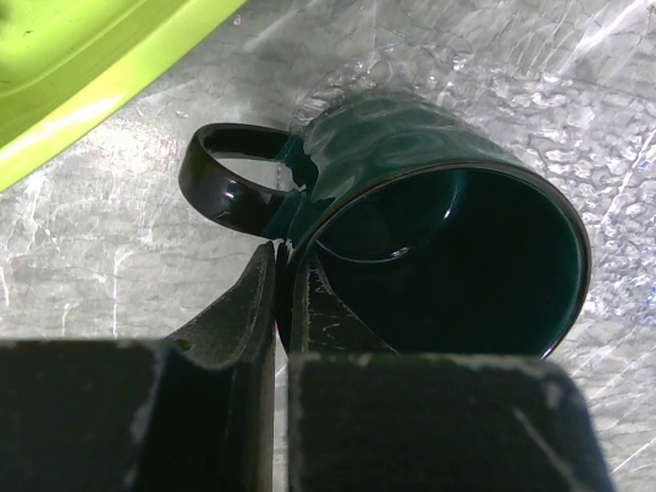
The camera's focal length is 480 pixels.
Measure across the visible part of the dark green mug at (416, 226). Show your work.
Real span ≈ 12.7 cm
Edges: (197, 132), (583, 299)
Apparent span = √((583 - 197)² + (299 - 132)²) = 421 px
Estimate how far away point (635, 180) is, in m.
0.237
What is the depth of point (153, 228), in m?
0.211
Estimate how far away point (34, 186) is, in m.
0.196
